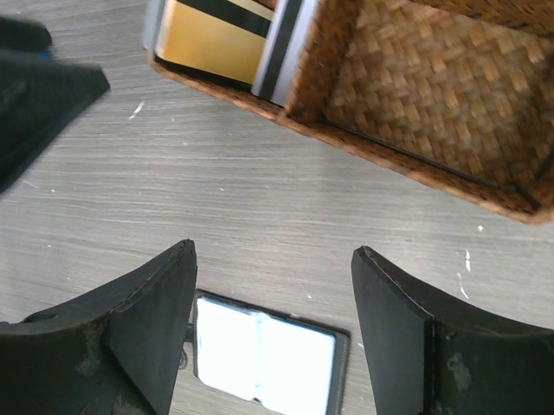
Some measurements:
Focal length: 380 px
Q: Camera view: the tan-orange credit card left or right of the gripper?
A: Easy: left.
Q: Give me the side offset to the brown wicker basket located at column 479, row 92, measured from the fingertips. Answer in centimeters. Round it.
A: Looks like 13 centimeters to the right.
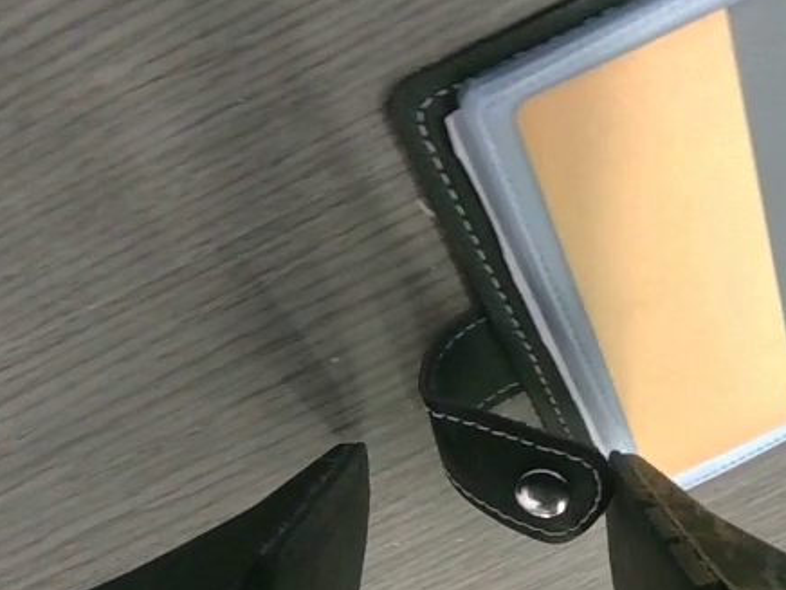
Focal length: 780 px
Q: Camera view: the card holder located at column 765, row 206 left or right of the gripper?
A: Easy: right.
